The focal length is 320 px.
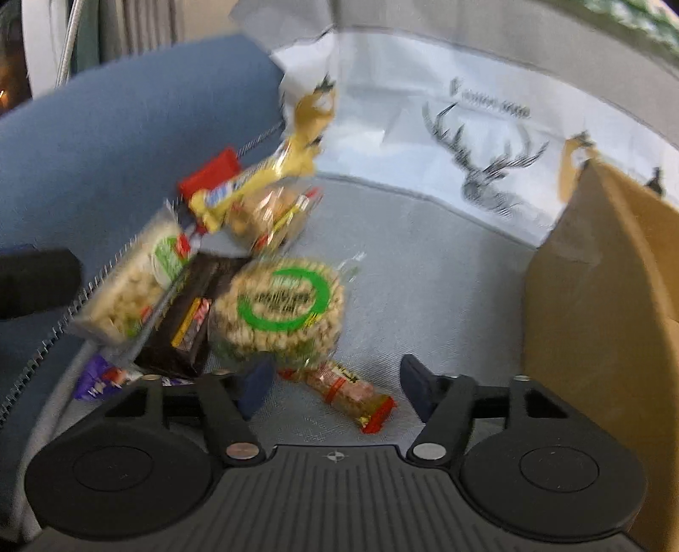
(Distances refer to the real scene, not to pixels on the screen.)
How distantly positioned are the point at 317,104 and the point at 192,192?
0.754 ft

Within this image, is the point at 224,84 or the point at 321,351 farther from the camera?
the point at 224,84

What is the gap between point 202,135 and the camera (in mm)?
252

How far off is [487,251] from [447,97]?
247mm

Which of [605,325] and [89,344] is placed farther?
[89,344]

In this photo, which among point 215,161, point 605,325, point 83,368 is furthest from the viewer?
point 215,161

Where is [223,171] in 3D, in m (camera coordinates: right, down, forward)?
(-0.111, -0.112, 0.286)

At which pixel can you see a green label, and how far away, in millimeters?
[132,284], 191 millimeters

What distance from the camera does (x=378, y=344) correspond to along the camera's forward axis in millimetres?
212

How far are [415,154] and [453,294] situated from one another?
242mm

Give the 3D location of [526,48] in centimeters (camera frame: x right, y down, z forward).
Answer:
(27.0, -33.6, 29.2)

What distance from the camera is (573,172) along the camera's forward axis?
13.61 inches

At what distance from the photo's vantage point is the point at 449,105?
0.373m

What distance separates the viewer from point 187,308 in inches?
7.88

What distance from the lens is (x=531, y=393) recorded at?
0.076 metres

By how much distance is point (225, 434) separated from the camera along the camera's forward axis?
0.205 feet

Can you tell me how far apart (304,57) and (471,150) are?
0.258 metres

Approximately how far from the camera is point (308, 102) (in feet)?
1.228
